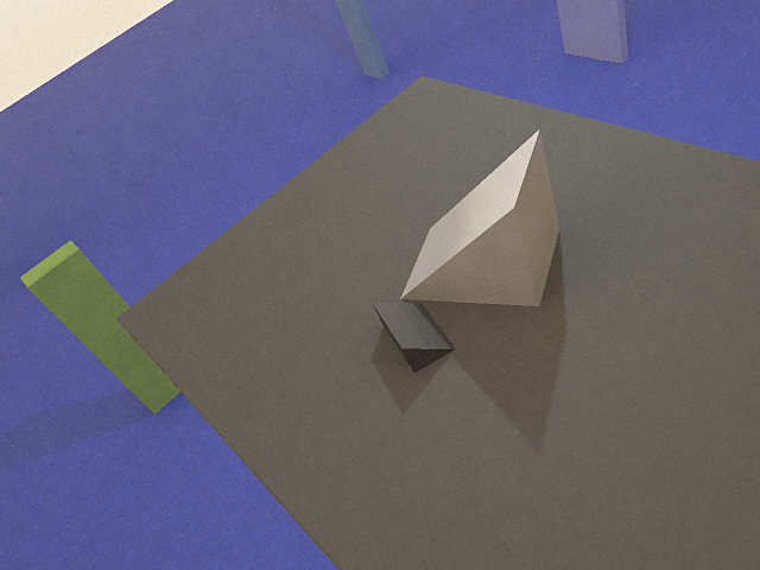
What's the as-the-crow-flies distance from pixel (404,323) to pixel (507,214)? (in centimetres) about 15 centimeters
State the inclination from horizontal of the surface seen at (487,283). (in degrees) about 90 degrees
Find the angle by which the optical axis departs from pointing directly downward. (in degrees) about 48 degrees
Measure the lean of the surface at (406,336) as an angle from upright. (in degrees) about 50 degrees
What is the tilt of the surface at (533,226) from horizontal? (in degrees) about 90 degrees
